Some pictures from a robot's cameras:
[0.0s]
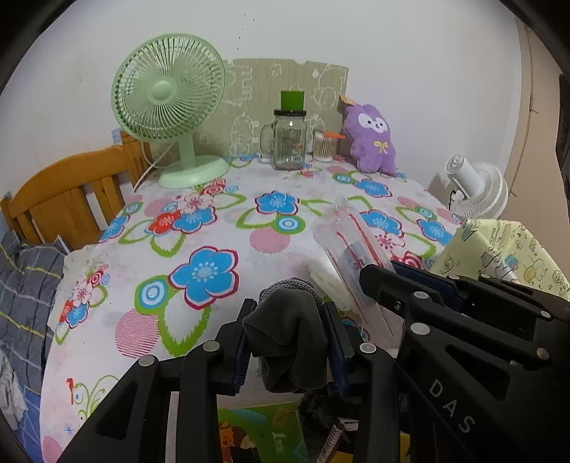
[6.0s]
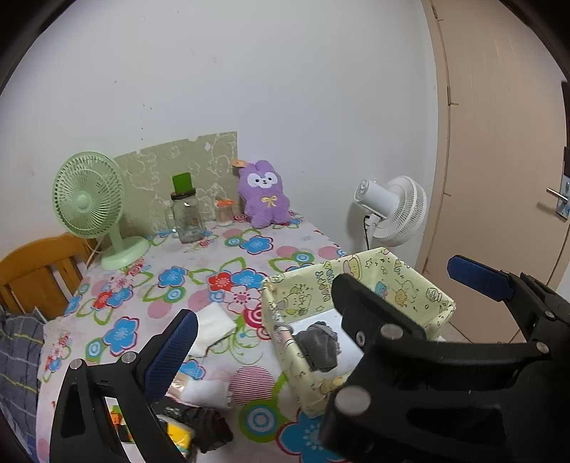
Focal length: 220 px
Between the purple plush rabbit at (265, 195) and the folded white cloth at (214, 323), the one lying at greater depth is the purple plush rabbit.
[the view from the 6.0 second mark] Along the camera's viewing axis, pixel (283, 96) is 600mm out.
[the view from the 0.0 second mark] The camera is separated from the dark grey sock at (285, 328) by 85mm.
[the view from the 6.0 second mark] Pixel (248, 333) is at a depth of 308mm.
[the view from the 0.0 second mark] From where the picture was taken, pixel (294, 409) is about 117mm away.
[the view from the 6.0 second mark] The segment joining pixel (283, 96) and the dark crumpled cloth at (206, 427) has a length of 814mm.
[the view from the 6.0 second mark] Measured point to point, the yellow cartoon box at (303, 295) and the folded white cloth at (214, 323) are 136mm apart.
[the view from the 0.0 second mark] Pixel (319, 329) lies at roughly 87mm from the camera.
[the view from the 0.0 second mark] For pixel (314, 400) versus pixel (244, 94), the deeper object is pixel (244, 94).
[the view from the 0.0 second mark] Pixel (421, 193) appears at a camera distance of 446mm.
